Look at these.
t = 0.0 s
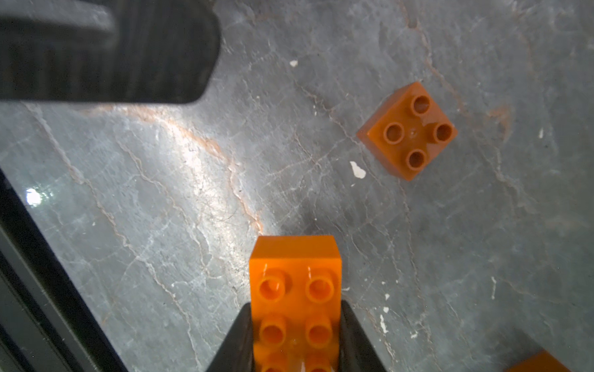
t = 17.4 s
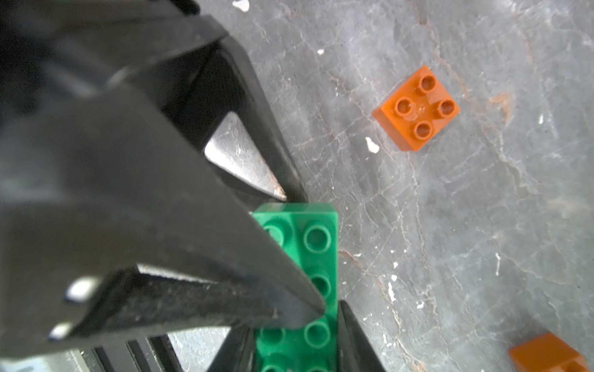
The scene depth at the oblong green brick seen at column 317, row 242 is seventy-seven millimetres.
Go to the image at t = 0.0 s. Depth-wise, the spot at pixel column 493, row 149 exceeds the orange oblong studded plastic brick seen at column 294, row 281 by fifty-two millimetres.
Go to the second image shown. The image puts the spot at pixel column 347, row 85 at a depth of one hundred forty-three millimetres.
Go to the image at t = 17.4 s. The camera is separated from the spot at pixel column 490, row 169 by one hundred forty-seven millimetres.
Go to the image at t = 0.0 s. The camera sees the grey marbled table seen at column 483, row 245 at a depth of one hundred forty millimetres.
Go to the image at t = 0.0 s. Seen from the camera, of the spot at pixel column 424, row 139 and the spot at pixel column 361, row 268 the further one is the spot at pixel column 361, row 268.
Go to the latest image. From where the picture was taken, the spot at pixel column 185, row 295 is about sixty-six millimetres away.
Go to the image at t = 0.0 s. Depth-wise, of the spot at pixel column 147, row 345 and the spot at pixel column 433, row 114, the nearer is the spot at pixel column 433, row 114.
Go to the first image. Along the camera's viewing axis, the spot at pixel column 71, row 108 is one hundred nineteen millimetres out.
